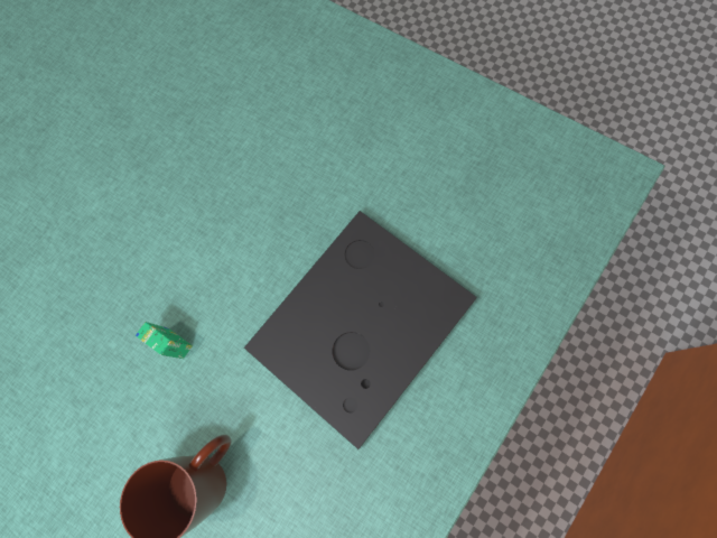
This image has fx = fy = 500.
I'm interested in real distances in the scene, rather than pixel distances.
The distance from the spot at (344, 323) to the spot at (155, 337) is 8.1 inches.
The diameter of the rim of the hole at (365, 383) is 0.4 inches.
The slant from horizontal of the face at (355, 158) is 0°.
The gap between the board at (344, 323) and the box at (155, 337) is 2.6 inches.
